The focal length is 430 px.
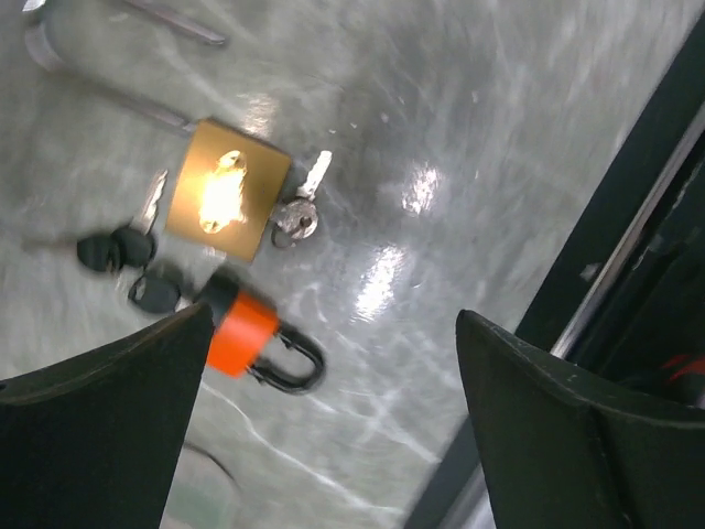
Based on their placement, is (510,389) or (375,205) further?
(375,205)

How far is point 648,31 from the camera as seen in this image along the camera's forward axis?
20.1cm

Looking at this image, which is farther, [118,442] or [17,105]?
[17,105]

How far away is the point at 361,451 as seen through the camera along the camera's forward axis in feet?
0.899

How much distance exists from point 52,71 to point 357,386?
0.729 feet

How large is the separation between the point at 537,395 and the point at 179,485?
0.226 metres

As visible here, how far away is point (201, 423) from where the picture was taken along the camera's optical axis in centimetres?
26.1

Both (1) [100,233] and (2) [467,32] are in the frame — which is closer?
(2) [467,32]

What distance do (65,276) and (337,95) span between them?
0.558ft

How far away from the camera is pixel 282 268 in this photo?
0.756ft

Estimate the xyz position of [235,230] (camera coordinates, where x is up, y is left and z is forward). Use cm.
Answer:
(1.8, 5.6, 20.8)

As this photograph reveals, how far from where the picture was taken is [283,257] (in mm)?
229

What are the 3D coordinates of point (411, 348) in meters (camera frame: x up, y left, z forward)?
(-0.047, -0.035, 0.251)

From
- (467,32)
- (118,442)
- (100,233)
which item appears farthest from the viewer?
(100,233)

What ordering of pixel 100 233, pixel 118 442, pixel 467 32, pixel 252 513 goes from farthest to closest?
1. pixel 252 513
2. pixel 100 233
3. pixel 467 32
4. pixel 118 442

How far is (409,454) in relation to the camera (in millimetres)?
277

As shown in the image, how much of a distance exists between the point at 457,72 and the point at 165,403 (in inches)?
7.29

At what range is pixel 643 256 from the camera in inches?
9.34

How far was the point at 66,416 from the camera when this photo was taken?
74 mm

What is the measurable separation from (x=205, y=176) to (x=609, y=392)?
178 mm

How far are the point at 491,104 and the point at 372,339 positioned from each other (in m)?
0.139

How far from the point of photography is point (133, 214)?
0.218 metres

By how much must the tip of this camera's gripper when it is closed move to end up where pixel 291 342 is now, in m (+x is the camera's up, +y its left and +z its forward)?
(-0.024, 0.027, 0.089)

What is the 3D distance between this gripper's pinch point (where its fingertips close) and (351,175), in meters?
0.093

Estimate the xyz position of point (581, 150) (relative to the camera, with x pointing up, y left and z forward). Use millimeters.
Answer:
(59, -117, 217)

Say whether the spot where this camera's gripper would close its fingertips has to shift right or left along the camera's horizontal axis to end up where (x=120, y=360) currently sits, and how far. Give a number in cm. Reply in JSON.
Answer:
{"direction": "left", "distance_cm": 4.5}

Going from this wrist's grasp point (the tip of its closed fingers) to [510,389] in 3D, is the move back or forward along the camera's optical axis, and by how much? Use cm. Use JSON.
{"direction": "back", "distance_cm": 5.1}
